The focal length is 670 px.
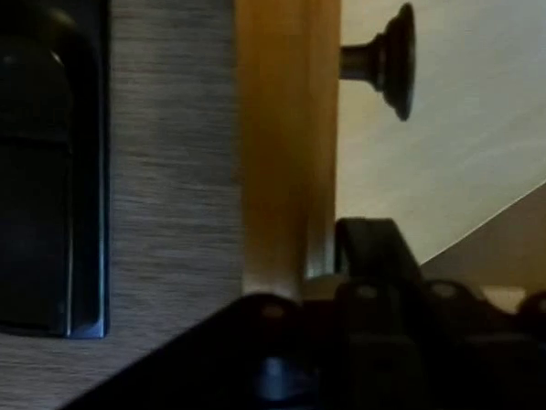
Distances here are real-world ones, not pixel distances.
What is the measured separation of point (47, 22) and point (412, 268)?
123 mm

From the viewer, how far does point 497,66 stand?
42.0 centimetres

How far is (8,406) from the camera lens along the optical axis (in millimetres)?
272

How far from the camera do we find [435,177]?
44.4cm

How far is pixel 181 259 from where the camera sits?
0.239 meters

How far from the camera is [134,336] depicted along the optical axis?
254 millimetres

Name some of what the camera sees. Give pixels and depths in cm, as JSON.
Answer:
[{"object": "round dark knob", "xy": [395, 60], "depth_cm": 17.1}, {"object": "pulled-out desk drawer", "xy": [285, 73], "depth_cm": 13.2}]

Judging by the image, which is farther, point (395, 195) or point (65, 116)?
point (395, 195)

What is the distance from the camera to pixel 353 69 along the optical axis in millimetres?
177

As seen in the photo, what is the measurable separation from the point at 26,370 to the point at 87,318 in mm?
59

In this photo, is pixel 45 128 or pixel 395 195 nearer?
pixel 45 128

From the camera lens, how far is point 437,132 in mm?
435

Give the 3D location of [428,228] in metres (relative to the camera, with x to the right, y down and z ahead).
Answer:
(0.104, 0.015, 0.454)

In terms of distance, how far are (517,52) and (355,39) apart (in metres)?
0.099

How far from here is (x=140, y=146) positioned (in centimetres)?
22.2

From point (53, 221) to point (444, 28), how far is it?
29.4cm

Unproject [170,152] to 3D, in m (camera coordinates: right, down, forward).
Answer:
(-0.034, -0.018, 0.223)

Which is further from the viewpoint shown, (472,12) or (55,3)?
(472,12)
